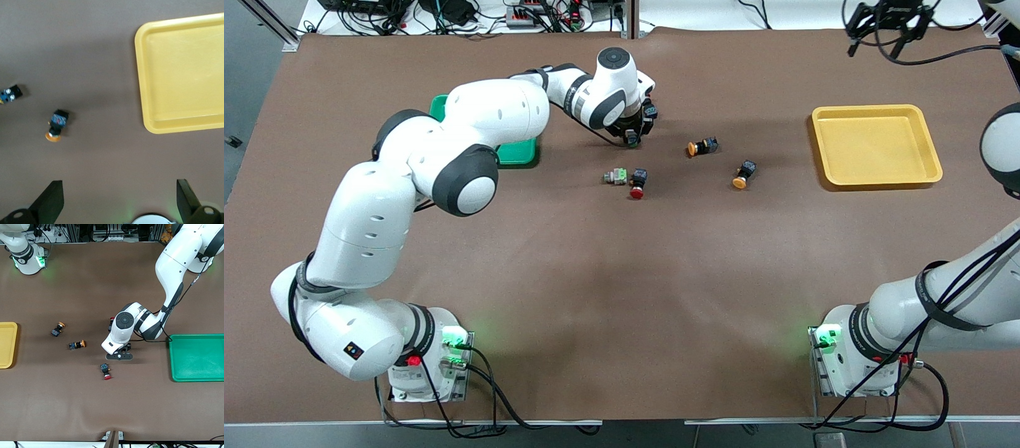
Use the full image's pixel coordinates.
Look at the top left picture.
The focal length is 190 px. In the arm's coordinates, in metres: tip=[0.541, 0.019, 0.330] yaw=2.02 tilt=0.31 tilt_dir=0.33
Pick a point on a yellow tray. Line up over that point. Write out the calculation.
Yellow tray: at (206, 73)
Spot straight below the gripper: (131, 80)
Gap right in the image: about 0.179 m
Gap up in the image: about 0.017 m
Image right, in the arm's axes = (cos(yaw), sin(yaw)) = (cos(2.02), sin(2.02)) = (-0.434, 0.901)
Image up, in the arm's axes = (-sin(yaw), cos(yaw)) = (-0.901, -0.434)
Move = gap right * image right + gap up * image up = 0.179 * (-0.434, 0.901) + 0.017 * (-0.901, -0.434) = (-0.093, 0.154) m
Target = tip + move = (0.541, 0.019) + (-0.093, 0.154) = (0.448, 0.173) m
Length of the move = sqrt((-0.093)^2 + 0.154^2) = 0.180 m
Lined up already (within 0.02 m)? 0.180 >= 0.02, so no
